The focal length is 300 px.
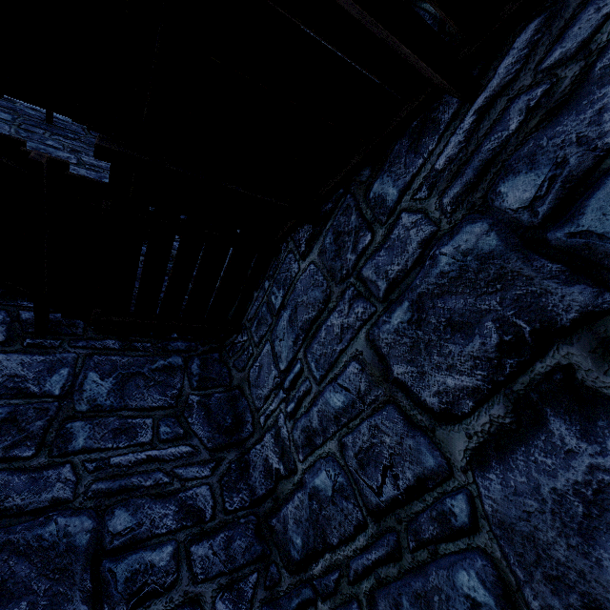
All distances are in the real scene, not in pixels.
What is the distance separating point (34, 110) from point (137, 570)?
10.3 metres

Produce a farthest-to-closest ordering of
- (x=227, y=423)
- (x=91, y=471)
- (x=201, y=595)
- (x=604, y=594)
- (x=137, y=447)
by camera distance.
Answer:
(x=227, y=423) > (x=137, y=447) > (x=91, y=471) > (x=201, y=595) > (x=604, y=594)

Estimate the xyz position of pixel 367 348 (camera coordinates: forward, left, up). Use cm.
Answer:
(222, -45, -32)

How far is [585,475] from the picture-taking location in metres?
1.18

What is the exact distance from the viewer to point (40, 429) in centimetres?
291

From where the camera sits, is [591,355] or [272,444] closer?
[591,355]

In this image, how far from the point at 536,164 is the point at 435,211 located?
529 mm

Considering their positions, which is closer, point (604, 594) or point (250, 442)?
point (604, 594)

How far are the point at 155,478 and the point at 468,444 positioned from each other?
293 cm

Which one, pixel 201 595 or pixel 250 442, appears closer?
pixel 201 595

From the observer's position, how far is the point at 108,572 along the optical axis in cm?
242

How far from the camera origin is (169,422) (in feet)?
11.5

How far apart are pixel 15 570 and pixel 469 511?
10.3 feet

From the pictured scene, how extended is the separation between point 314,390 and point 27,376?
9.91 ft

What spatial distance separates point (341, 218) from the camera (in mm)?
2643

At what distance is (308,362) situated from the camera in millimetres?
2820

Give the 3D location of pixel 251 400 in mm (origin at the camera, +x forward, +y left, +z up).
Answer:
(3740, 660, -1175)

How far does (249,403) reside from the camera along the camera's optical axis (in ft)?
12.3

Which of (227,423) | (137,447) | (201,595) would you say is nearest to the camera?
(201,595)

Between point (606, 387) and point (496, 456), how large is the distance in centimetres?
55

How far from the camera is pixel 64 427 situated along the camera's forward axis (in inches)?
118

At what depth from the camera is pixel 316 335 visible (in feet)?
9.04

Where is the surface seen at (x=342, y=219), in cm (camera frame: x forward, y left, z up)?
(263, -32, 74)
